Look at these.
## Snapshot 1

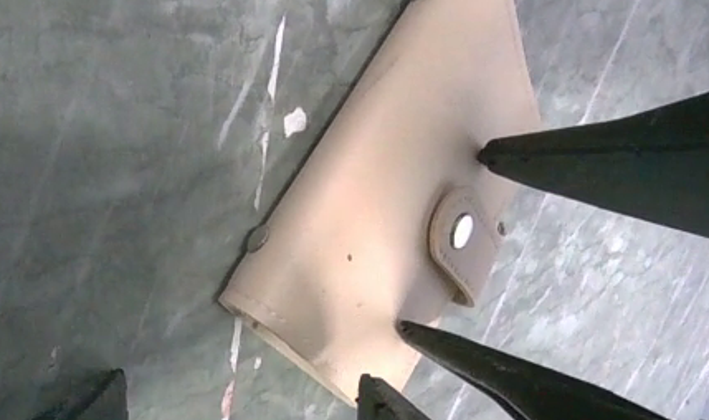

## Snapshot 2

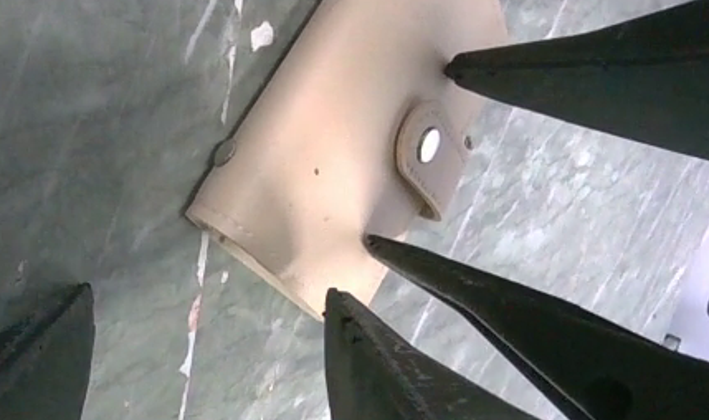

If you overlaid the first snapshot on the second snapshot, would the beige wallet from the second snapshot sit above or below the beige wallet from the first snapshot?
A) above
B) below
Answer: A
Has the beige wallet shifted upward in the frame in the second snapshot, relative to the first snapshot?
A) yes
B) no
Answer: A
